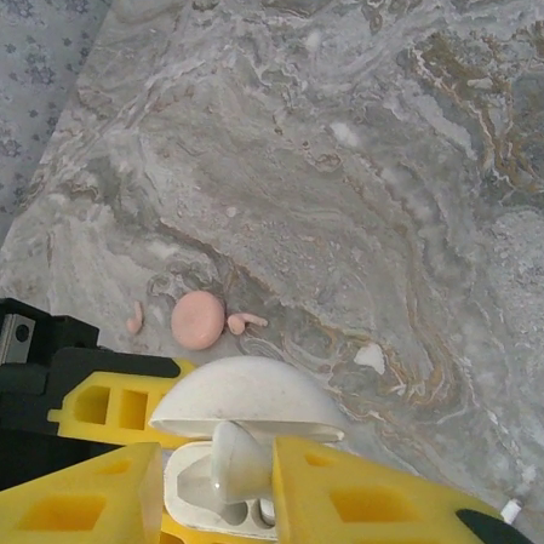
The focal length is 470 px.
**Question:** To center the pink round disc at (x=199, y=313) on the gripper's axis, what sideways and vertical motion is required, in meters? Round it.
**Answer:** Go 0.01m left and 0.12m down.

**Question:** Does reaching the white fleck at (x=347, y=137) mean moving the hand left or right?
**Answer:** That's right.

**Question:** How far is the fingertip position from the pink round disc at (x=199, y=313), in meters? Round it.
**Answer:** 0.30m in a straight line.

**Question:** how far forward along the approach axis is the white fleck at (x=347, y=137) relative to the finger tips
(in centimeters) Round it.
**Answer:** Approximately 32cm.

